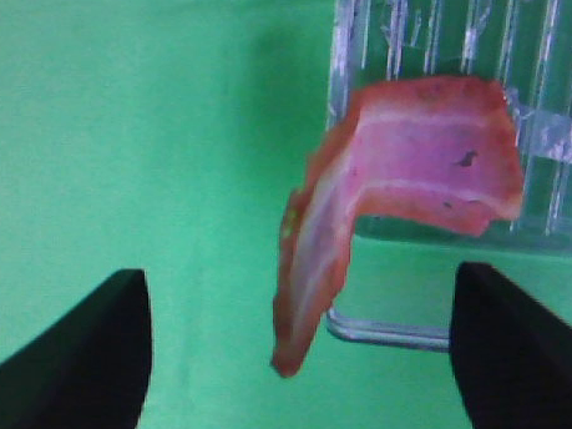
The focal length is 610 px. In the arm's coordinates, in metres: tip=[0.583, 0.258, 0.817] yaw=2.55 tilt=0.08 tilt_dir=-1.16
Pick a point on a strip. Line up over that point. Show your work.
Strip: at (420, 150)
Going straight down, the gripper lands at: (297, 310)
Gap right in the image ≈ 0.034 m
Gap up in the image ≈ 0.009 m
Image right, in the arm's axes = (cos(yaw), sin(yaw)) = (cos(2.55), sin(2.55)) = (-0.830, 0.558)
Image up, in the arm's axes = (-sin(yaw), cos(yaw)) = (-0.558, -0.830)
Move = gap right * image right + gap up * image up = 0.034 * (-0.830, 0.558) + 0.009 * (-0.558, -0.830) = (-0.033, 0.012) m
Goal = tip + move = (0.583, 0.258) + (-0.033, 0.012) = (0.550, 0.270) m
Length of the move = sqrt((-0.033)^2 + 0.012^2) = 0.035 m
Lined up before the move (within 0.02 m)? 0.035 >= 0.02, so no
